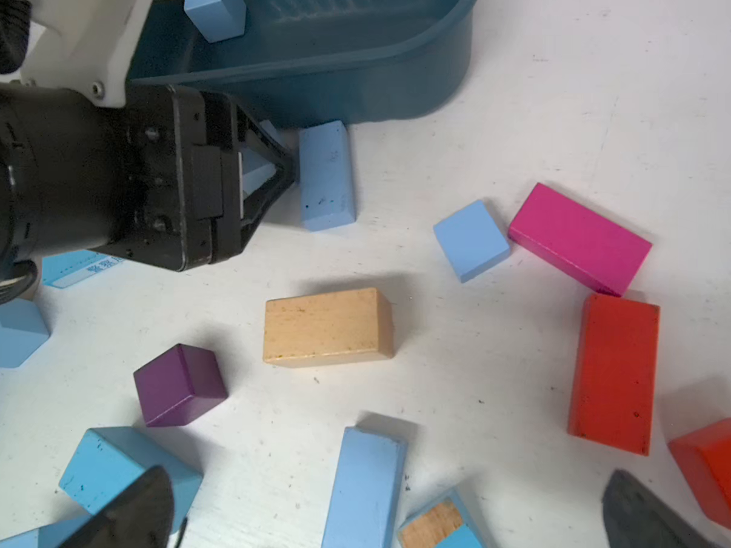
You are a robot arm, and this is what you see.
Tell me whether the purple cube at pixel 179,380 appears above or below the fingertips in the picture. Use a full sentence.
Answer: The purple cube at pixel 179,380 appears above the fingertips in the picture.
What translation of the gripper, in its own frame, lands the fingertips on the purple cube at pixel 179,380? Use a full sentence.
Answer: Measured from the fingertips in the gripper's frame, the purple cube at pixel 179,380 lies 10.8 cm to the left, 5.5 cm down and 9.7 cm forward.
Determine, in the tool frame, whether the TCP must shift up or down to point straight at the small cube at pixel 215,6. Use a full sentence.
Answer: For pointing at the small cube at pixel 215,6, the required vertical shift in the tool frame is up.
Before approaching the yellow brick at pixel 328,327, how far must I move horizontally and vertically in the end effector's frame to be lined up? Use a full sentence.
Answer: The sideways and vertical offset from the gripper's axis to the yellow brick at pixel 328,327 is 3.1 cm to the left and 2.8 cm down.
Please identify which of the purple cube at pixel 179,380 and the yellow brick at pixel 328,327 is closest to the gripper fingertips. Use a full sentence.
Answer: Of the purple cube at pixel 179,380 and the yellow brick at pixel 328,327, the one the claw is nearest to is the yellow brick.
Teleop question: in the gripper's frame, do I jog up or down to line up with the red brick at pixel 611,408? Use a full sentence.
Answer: In the tool frame, the vertical direction toward the red brick at pixel 611,408 is down.
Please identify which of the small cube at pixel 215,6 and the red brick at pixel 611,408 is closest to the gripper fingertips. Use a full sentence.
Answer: Of the small cube at pixel 215,6 and the red brick at pixel 611,408, the one the claw is nearest to is the red brick.
